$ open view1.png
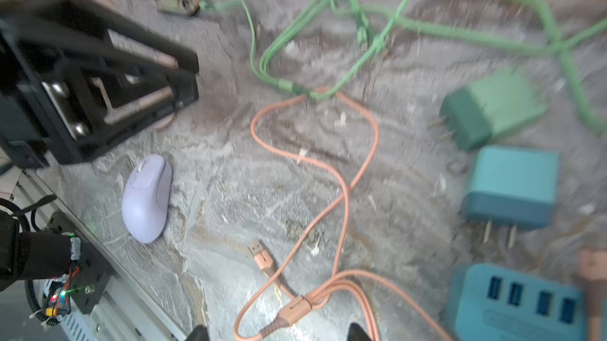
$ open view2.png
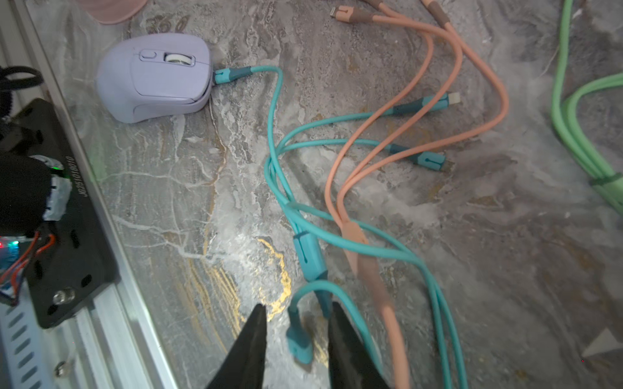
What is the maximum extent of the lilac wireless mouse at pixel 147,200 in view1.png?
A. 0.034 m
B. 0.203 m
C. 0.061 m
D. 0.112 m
D
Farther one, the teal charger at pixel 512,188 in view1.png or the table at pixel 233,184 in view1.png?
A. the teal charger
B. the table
B
